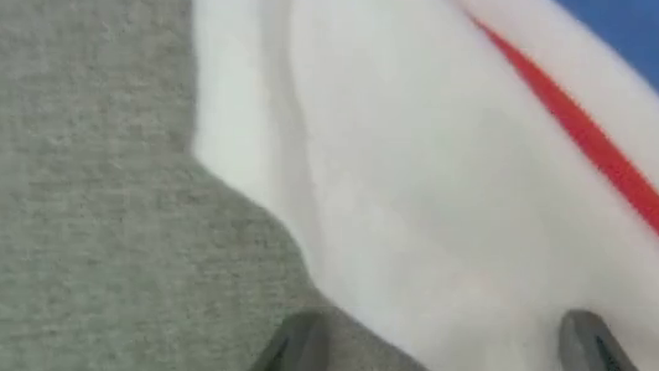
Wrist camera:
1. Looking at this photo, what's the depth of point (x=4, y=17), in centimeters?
approx. 11.6 centimeters
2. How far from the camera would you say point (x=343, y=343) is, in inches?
approx. 3.9 inches
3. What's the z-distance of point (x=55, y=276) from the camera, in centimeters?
approx. 10.2 centimeters
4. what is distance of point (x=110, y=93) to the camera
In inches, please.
approx. 4.4 inches
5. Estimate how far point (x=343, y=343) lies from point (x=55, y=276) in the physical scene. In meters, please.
approx. 0.044 meters
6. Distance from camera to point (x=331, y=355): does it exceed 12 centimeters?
no
